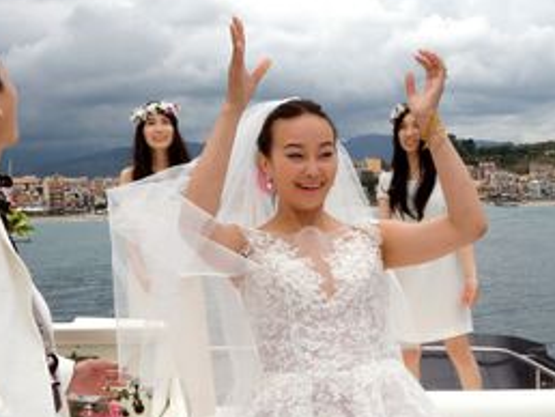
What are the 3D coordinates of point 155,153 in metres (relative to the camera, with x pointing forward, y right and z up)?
(5.15, -0.74, 0.33)

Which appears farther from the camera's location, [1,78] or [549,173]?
[549,173]

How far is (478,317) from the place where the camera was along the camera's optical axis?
3540 centimetres

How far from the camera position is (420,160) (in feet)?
18.9

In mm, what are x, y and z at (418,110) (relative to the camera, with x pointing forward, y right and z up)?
(2698, 435, 306)

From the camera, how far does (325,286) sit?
2.81 metres

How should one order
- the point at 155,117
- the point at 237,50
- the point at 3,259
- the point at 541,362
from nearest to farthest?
the point at 3,259 → the point at 237,50 → the point at 155,117 → the point at 541,362

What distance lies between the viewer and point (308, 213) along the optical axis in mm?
2937

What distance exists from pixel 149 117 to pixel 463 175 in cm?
275

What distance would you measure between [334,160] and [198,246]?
0.54 metres

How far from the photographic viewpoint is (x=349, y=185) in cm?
315

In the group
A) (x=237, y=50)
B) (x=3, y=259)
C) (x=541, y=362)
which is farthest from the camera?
(x=541, y=362)

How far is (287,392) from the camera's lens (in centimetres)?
275

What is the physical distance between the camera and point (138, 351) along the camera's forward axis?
9.64 ft

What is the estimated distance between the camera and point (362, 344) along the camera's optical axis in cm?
282

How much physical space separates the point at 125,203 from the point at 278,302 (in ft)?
2.00

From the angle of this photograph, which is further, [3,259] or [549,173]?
[549,173]

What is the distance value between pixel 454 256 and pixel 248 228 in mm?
3001

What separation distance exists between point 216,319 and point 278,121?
72 cm

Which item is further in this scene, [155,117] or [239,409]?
[155,117]

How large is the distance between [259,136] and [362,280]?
61cm

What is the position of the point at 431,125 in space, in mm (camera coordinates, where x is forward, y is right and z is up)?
(2713, 477, 261)

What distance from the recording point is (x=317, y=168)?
280 centimetres
